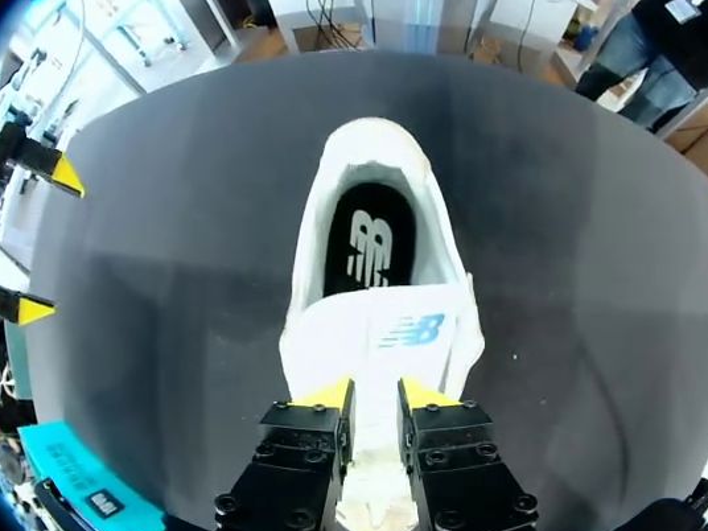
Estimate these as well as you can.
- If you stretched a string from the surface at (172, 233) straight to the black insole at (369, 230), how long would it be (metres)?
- 0.225 m
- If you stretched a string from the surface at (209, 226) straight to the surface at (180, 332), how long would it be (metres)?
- 0.111 m
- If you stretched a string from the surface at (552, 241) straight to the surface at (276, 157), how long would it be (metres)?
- 0.280 m
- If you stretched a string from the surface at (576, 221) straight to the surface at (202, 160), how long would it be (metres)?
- 0.409 m
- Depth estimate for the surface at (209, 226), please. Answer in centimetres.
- 25.6 cm
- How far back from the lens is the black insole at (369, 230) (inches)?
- 7.4 in
